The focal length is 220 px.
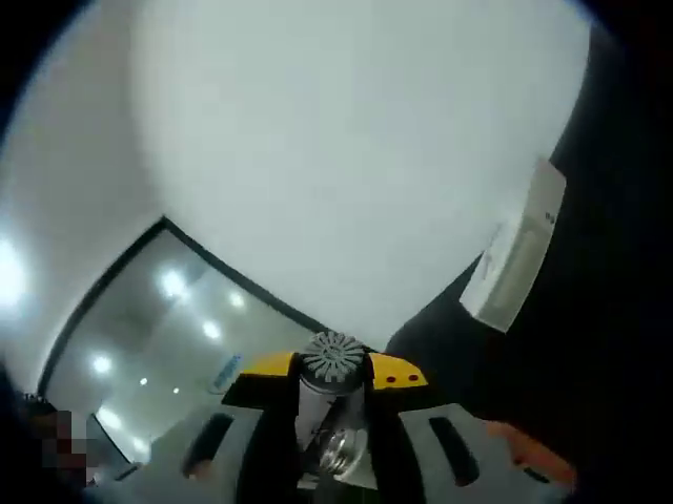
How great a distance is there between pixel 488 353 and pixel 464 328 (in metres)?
0.111

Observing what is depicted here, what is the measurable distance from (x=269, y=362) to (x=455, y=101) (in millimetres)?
423

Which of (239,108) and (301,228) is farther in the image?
(301,228)

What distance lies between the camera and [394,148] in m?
0.384

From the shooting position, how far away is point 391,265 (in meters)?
0.580

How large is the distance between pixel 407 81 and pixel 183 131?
78.6 cm

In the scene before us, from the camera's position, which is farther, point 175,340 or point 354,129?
point 175,340

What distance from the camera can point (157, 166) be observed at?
0.849 m

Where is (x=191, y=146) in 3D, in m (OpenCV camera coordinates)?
(-0.532, -0.391, 0.636)

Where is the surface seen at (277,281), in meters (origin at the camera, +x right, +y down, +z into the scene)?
(-0.249, 0.135, 0.934)

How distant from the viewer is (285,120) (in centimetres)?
44.1

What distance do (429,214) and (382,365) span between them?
41.0 centimetres

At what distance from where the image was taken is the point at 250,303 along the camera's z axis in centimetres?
103.4

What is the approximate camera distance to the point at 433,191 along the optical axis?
40.1 centimetres

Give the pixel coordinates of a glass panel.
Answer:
(158, 336)

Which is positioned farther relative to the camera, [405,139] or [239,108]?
[239,108]

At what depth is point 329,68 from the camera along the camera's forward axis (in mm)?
322

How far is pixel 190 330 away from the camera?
86.0 cm
